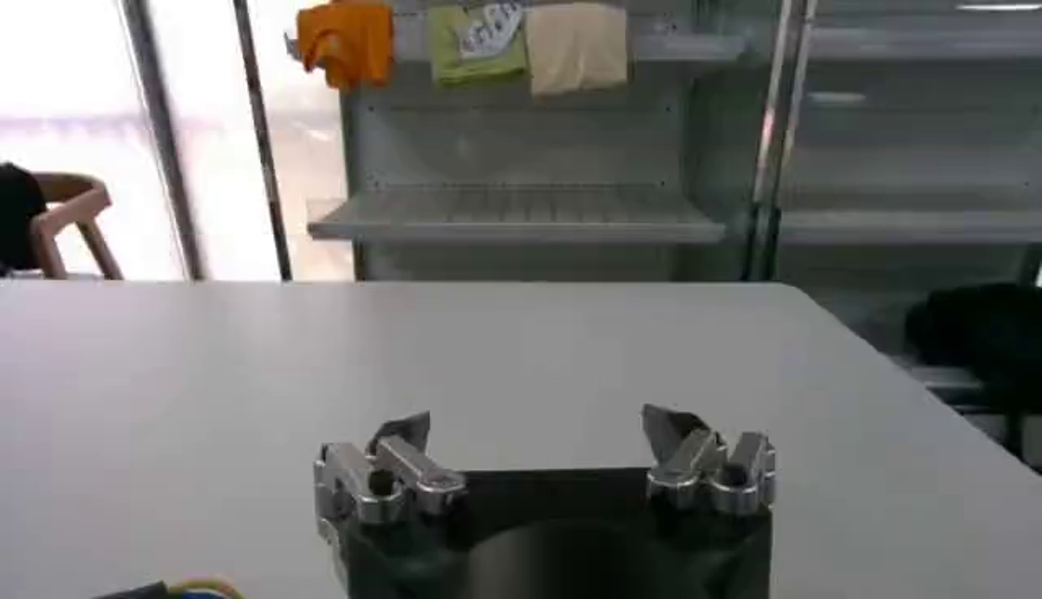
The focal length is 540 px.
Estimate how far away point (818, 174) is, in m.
1.47
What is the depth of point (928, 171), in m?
1.46
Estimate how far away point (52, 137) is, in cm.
179.8
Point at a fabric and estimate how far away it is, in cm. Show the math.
Position in the image: (573, 31)
Opposite edges: (530, 51), (626, 46)
Size in the image = sqrt((626 - 530)**2 + (51 - 46)**2) = 96 px
Physical size ~ 18.5 cm
Depth = focal length * physical size / size in the image = 540 * 18.5 / 96 = 104.1 cm
